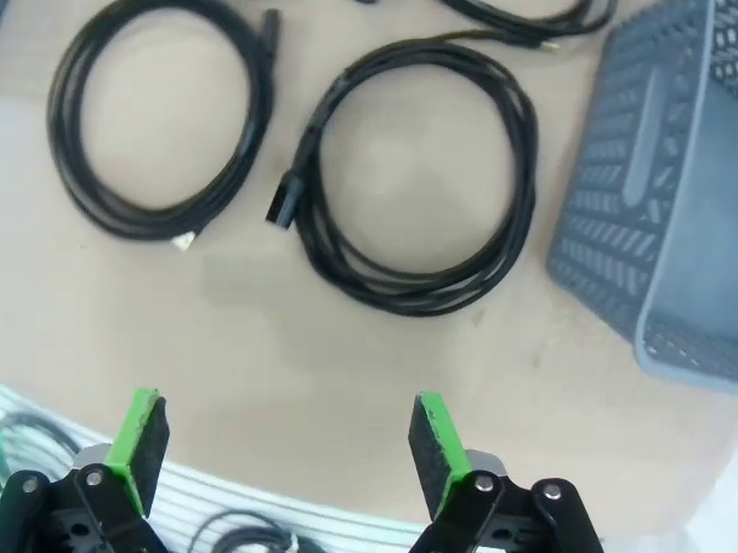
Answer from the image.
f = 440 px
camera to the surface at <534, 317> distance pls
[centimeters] roughly 29.4 cm
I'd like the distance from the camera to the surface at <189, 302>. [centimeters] roughly 28.4 cm
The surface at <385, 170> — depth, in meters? roughly 0.270 m
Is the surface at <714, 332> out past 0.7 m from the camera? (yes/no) no
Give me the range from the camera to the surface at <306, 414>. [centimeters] roughly 30.4 cm
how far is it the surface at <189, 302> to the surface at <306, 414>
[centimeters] roughly 11.3 cm
